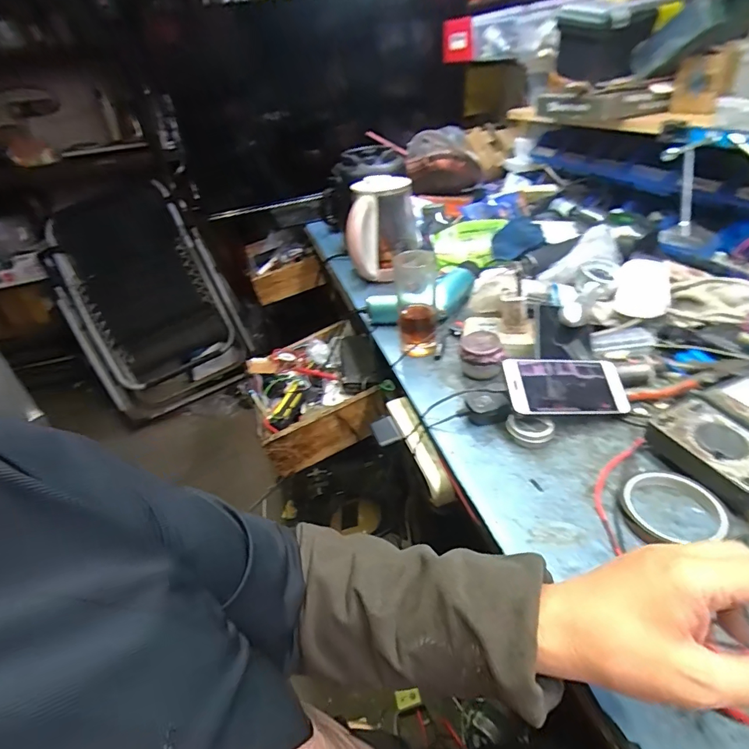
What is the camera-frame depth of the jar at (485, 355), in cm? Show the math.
Edges: (481, 330), (481, 381)
Real size parallel to the image plane ≈ 7.4 cm
Size in pixels = 381 − 330 = 51 px
Focal length ≈ 430 px
Distance from the camera = focal length × real size / size in pixels = 430 × 7.4 / 51 = 62.4 cm
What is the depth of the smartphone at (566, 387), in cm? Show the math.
Edges: (506, 386), (623, 386)
Real size parallel to the image plane ≈ 14.4 cm
Size in pixels = 623 − 506 = 117 px
Distance from the camera = focal length × real size / size in pixels = 430 × 14.4 / 117 = 52.9 cm
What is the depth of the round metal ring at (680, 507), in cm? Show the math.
Edges: (620, 507), (724, 507)
Real size parallel to the image plane ≈ 10.2 cm
Size in pixels = 724 − 620 = 104 px
Distance from the camera = focal length × real size / size in pixels = 430 × 10.2 / 104 = 42.2 cm
